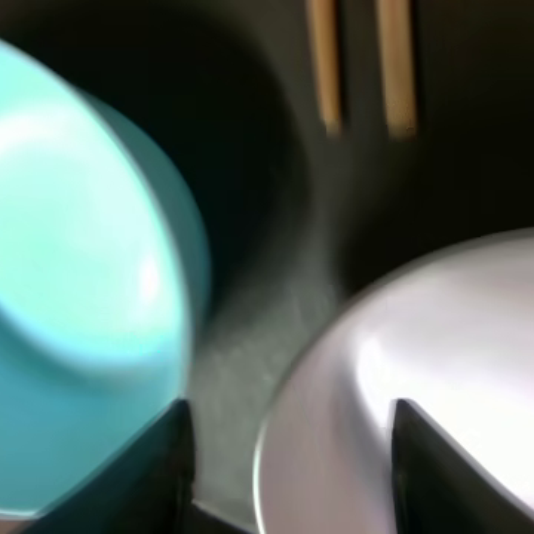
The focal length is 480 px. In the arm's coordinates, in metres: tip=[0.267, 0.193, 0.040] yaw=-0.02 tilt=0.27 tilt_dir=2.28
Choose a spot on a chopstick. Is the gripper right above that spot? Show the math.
Chopstick: pixel (325, 54)
Spot straight below the gripper: (314, 355)
Error right in the image ≈ 0.001 m
Error up in the image ≈ 0.079 m
Image right, in the arm's axes = (cos(yaw), sin(yaw)) = (cos(-0.02), sin(-0.02)) = (1.000, -0.020)
Image up, in the arm's axes = (-sin(yaw), cos(yaw)) = (0.020, 1.000)
Move = error right × image right + error up × image up = 0.001 × (1.000, -0.020) + 0.079 × (0.020, 1.000) = (0.003, 0.079) m
Target = tip + move = (0.267, 0.193) + (0.003, 0.079) = (0.270, 0.272) m
Distance to move = √(0.003² + 0.079²) = 0.079 m
Lined up (within 0.02 m)? 0.079 ≥ 0.02, so no
